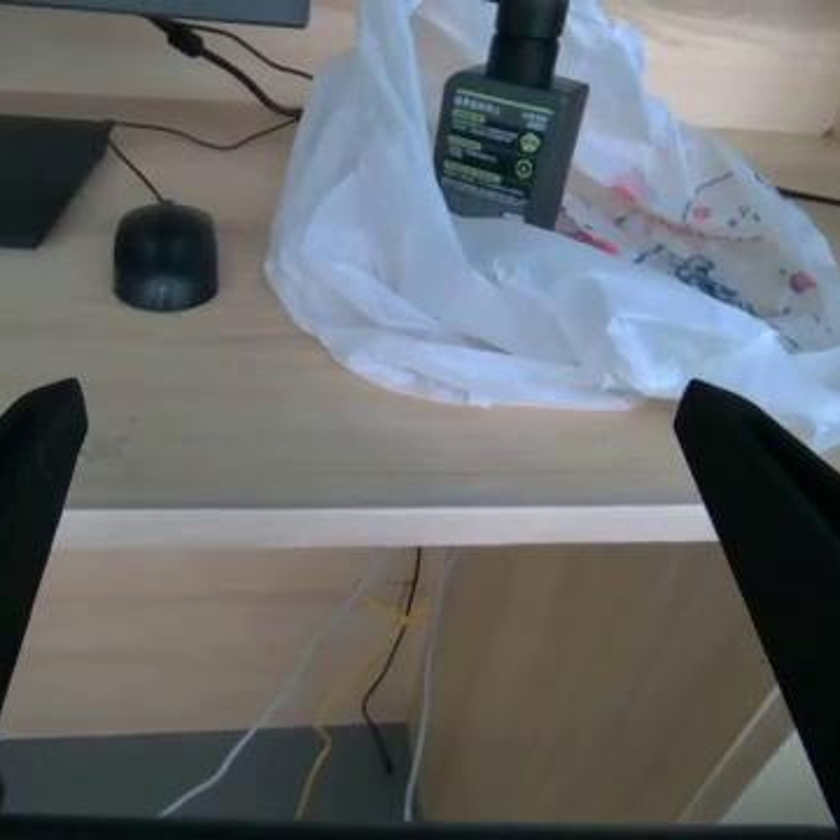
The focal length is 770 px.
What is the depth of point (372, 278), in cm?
34.7
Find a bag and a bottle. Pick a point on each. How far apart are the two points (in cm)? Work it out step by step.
Bag: at (691, 292), depth: about 26.1 cm
Bottle: at (514, 108), depth: about 36.3 cm
Gap across the image: about 11.2 cm
Depth gap = 36.3 - 26.1 = 10.2 cm
Straight-line distance = sqrt(gap across the image^2 + depth gap^2) = sqrt(11.2^2 + 10.2^2) = 15.1 cm
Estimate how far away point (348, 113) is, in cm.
40.1
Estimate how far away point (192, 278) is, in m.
0.373
